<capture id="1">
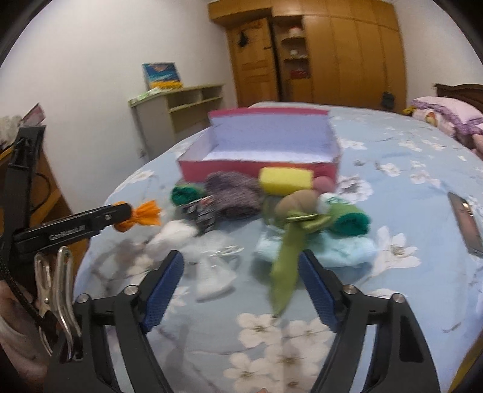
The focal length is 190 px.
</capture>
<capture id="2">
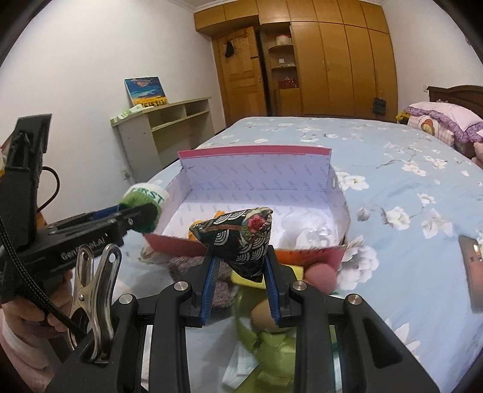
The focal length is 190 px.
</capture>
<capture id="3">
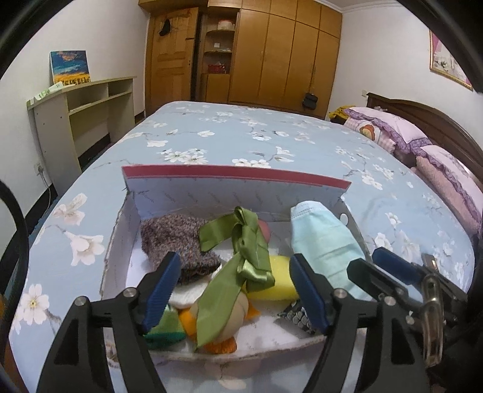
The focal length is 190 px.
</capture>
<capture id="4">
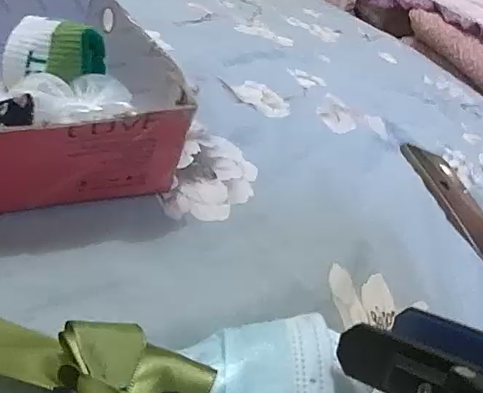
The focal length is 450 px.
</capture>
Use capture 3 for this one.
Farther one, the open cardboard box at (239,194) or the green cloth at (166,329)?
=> In terms of distance to the camera, between the open cardboard box at (239,194) and the green cloth at (166,329) the larger belongs to the open cardboard box.
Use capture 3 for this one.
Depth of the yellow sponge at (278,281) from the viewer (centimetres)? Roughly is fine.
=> Looking through the camera, the yellow sponge at (278,281) is about 15 cm away.
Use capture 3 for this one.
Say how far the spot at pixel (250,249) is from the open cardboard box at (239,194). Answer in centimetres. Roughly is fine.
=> distance from the spot at pixel (250,249) to the open cardboard box at (239,194) is roughly 9 cm
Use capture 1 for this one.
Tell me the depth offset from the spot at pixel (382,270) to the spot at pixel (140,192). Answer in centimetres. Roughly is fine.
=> The distance from the camera to the spot at pixel (140,192) exceeds that to the spot at pixel (382,270) by 19 cm.
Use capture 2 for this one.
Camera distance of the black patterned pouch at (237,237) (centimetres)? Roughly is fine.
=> The depth of the black patterned pouch at (237,237) is 10 cm.
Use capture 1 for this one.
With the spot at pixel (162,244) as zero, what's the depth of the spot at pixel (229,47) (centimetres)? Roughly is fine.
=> The offset in depth of the spot at pixel (229,47) relative to the spot at pixel (162,244) is 237 cm.
